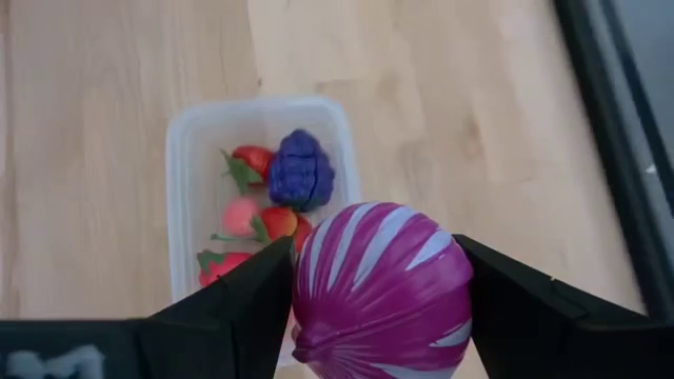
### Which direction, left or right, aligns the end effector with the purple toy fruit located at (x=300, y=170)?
left

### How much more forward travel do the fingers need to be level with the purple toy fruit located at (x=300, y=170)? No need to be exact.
13 centimeters

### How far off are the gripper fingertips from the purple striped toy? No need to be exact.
3 centimeters

